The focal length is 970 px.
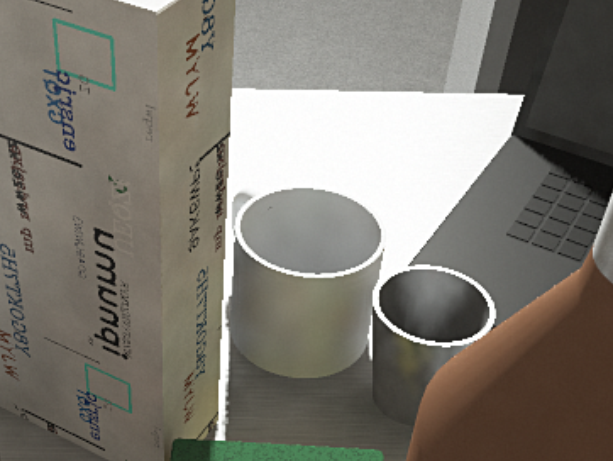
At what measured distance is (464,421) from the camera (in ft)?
0.808

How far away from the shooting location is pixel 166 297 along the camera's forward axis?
440 millimetres

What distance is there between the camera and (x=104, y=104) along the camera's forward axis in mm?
389

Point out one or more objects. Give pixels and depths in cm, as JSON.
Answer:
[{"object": "cup", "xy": [427, 317], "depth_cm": 58.8}]

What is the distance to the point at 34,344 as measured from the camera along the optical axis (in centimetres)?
50.2

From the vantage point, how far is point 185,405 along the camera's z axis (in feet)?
1.658

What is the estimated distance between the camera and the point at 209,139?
427mm

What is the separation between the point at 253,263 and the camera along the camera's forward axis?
56.0cm
